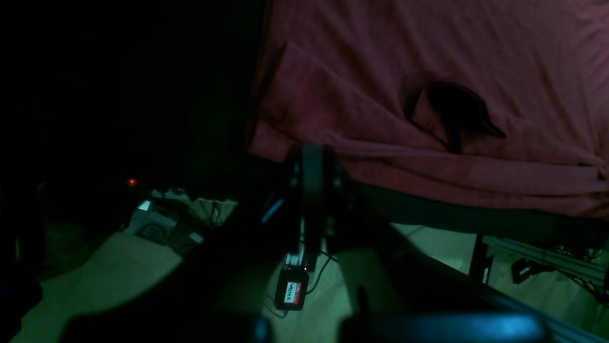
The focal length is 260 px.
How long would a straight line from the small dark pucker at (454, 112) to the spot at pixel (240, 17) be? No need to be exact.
16 centimeters.
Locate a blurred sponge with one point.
I can't answer that: there isn't a blurred sponge in the photo.
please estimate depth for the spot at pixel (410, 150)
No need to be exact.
19 centimeters.
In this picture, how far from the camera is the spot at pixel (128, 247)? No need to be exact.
78 centimeters.
